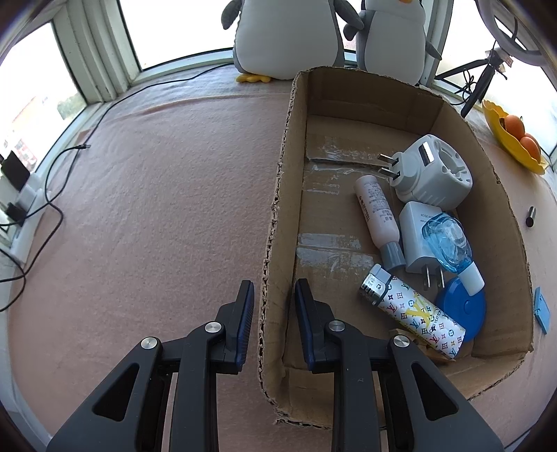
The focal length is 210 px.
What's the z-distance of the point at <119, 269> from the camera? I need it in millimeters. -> 145 millimeters, roughly.
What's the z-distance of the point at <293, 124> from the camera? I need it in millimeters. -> 129 millimeters, roughly.
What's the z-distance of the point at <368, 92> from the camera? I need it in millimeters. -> 179 millimeters, roughly.
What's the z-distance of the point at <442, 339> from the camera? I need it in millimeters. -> 84 millimeters, roughly.
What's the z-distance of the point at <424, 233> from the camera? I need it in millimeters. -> 108 millimeters, roughly.
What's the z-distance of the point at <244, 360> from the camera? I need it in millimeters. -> 73 millimeters, roughly.
